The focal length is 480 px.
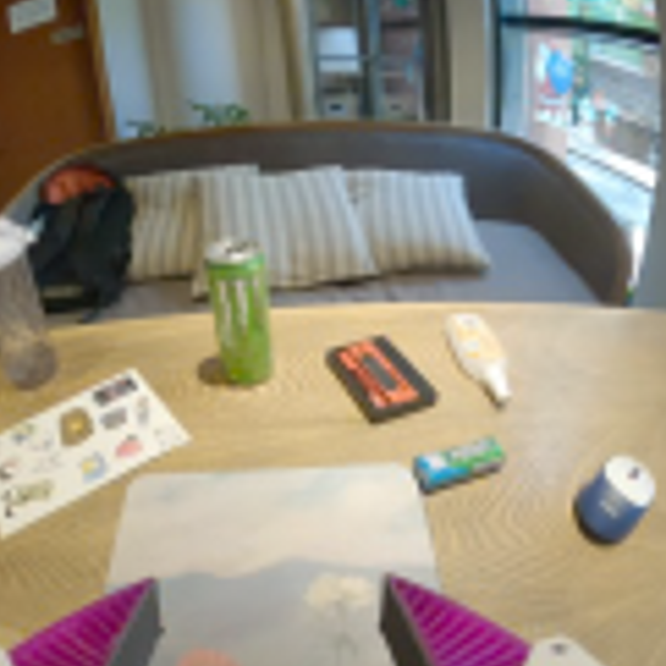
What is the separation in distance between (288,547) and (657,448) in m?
0.424

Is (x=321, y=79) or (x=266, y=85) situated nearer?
(x=321, y=79)

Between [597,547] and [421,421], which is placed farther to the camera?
[421,421]

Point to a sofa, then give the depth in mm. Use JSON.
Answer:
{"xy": [344, 156], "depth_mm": 1468}

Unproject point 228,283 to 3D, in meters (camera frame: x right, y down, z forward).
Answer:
(-0.099, -0.049, 0.456)

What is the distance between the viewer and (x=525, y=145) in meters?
1.444

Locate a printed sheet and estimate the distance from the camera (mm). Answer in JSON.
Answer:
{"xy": [79, 454], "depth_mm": 433}

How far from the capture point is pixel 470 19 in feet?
6.534

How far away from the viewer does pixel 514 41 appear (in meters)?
1.887

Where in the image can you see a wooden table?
(663, 586)

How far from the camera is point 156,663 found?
0.263 meters

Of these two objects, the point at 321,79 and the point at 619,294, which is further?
the point at 321,79

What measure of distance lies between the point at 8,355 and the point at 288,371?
345 millimetres

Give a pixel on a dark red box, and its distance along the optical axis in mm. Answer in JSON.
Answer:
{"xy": [382, 371], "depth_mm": 521}

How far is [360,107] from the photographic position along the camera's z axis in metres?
2.465

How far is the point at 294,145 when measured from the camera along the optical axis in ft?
4.785

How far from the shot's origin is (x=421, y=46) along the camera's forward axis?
235.4cm

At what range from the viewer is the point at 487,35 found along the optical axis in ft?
6.342

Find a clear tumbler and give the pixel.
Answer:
[8, 305]

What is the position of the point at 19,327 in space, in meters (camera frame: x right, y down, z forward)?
(-0.363, -0.018, 0.480)

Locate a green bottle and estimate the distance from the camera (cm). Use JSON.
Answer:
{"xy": [239, 316], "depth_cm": 47.7}

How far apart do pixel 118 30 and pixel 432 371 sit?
2.869 metres

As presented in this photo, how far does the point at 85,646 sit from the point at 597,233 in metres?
1.409
